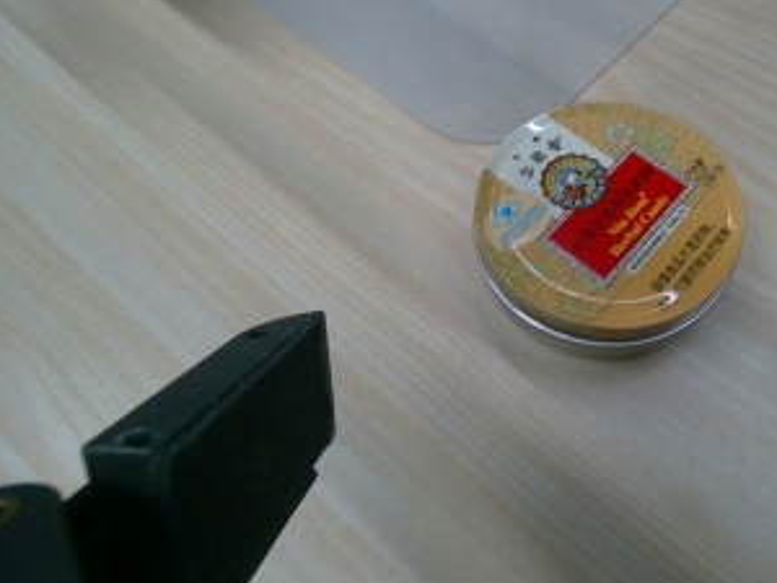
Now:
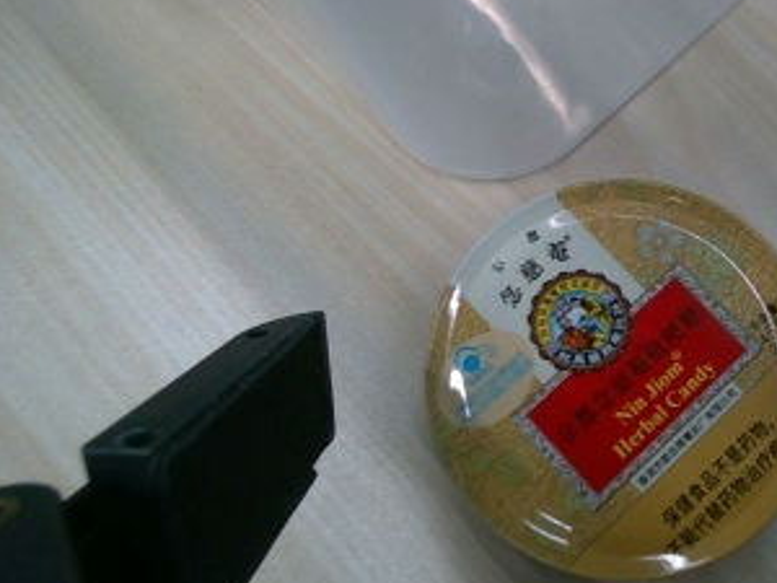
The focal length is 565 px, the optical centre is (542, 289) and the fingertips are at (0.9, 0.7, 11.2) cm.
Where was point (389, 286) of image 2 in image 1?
[430, 212]
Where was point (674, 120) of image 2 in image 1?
[617, 96]
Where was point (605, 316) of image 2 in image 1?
[591, 177]
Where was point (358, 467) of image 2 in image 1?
[417, 328]
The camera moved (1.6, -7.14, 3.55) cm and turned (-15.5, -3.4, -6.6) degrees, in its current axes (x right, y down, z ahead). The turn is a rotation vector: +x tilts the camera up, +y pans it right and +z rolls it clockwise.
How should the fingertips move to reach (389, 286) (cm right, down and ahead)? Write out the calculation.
In image 1: (430, 212)
Lens distortion: small
Corrected for the turn = (430, 212) rotated by (15.5, 3.4, 6.6) degrees = (476, 36)
Parallax in y = 36 - 286 = -250 px
Pixels from centre = 36 - 289 = -253 px
Depth = (focal length * move down - pixels from centre * move ahead) / parallax = (565 * (-7.14) - (-253) * 3.55) / (-250) = (-4034.1 - (-898.15)) / (-250) = -3135.95 / (-250) = 12.5 cm
Right of the camera = (x - centre x) * depth / focal length = (389 - 542) * 12.5 / 565 = -3.4 cm
Down from the camera = (y - centre y) * depth / focal length = (286 - 289) * 12.5 / 565 = -0.1 cm
Offset = (right, down, depth) - fingertips = (-3.4, -0.1, 12.5) - (0.9, 0.7, 11.2) = (-4.3, -0.8, 1.3) cm
Is that point where the fingertips would close? maybe
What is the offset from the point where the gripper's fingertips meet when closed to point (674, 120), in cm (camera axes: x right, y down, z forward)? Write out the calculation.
In image 1: (617, 96)
Lens distortion: small
Corrected for the turn = (617, 96) rotated by (15.5, 3.4, 6.6) degrees = (700, -86)
Parallax in y = -86 - 120 = -206 px
Pixels from centre = -86 - 289 = -375 px
Depth = (focal length * move down - pixels from centre * move ahead) / parallax = (565 * (-7.14) - (-375) * 3.55) / (-206) = (-4034.1 - (-1331.25)) / (-206) = -2702.85 / (-206) = 13.1 cm
Right of the camera = (x - centre x) * depth / focal length = (674 - 542) * 13.1 / 565 = 3.1 cm
Down from the camera = (y - centre y) * depth / focal length = (120 - 289) * 13.1 / 565 = -3.9 cm
Offset = (right, down, depth) - fingertips = (3.1, -3.9, 13.1) - (0.9, 0.7, 11.2) = (2.2, -4.6, 1.9) cm
Is that point where the fingertips would close? no
